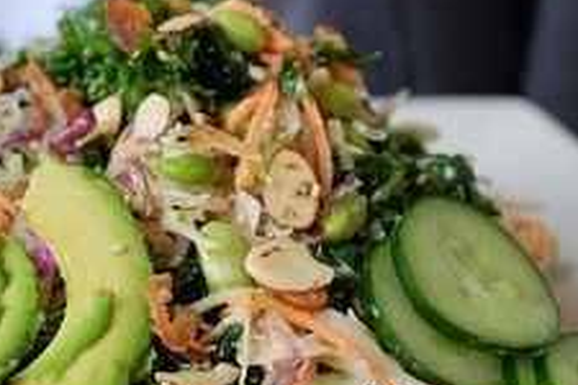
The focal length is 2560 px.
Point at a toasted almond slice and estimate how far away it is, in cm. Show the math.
Position in the image: (286, 265)
Endpoints: (245, 257), (332, 278)
Size in the image = sqrt((332 - 245)^2 + (278 - 257)^2) = 89 px
Real size: about 2.0 cm
Depth = focal length * real size / size in the image = 2560 * 2.0 / 89 = 57.5 cm
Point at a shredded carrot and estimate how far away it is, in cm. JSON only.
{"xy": [371, 365], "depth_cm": 54.9}
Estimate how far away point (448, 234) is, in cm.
57.7
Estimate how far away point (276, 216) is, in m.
0.572
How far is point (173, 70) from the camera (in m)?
0.590
